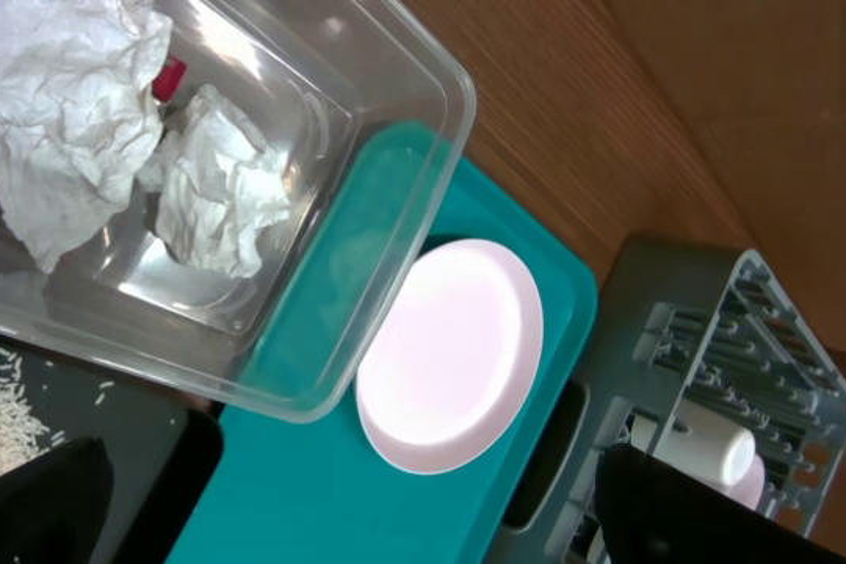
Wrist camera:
Is the teal tray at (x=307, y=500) leftwards compared to the claw? (Y/N)

Y

In the photo, does the pink plate at (x=450, y=365) appear to the left of the hand? (Y/N)

N

Suppose you drive the end effector forward by 50 centimeters. Would you still come up short of the pink plate at (x=450, y=365)? (Y/N)

N

How far ahead of the fingertips is the teal tray, measured along the gripper's pointing direction in centimetres? Number only.

19.1

